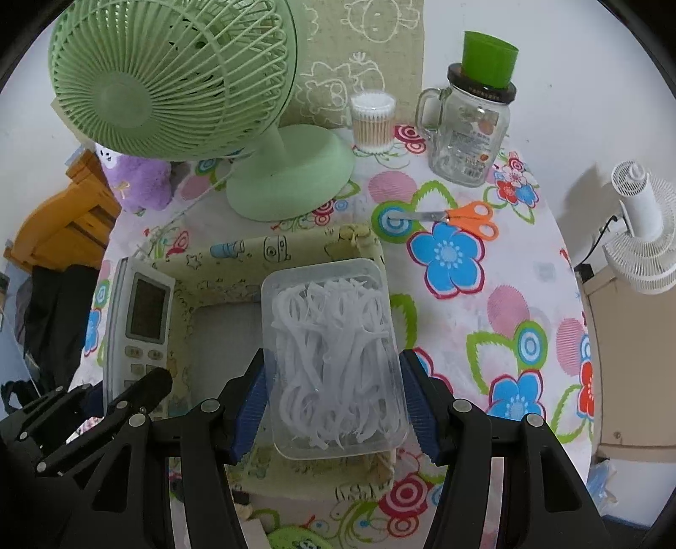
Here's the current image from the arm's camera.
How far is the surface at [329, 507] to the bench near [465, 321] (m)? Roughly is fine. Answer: 0.21
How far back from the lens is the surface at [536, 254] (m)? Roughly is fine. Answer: 0.23
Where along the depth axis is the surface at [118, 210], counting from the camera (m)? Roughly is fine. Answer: 0.38
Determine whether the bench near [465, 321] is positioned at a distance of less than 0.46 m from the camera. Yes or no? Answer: Yes
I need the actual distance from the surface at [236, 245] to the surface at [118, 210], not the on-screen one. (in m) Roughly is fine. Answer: 0.47
